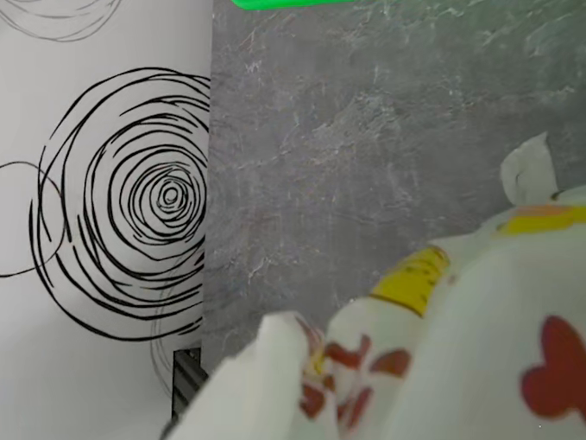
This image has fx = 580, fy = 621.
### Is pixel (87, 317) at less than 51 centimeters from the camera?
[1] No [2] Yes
1

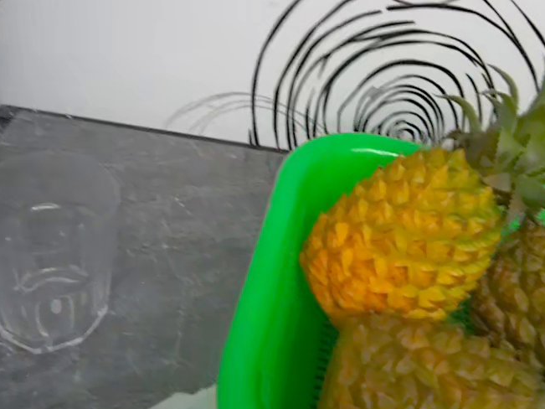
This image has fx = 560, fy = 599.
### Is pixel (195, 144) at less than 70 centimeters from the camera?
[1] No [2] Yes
2

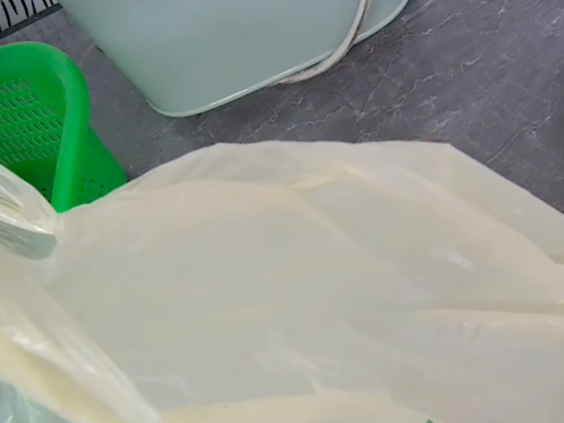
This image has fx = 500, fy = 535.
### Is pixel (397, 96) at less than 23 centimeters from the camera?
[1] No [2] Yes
1

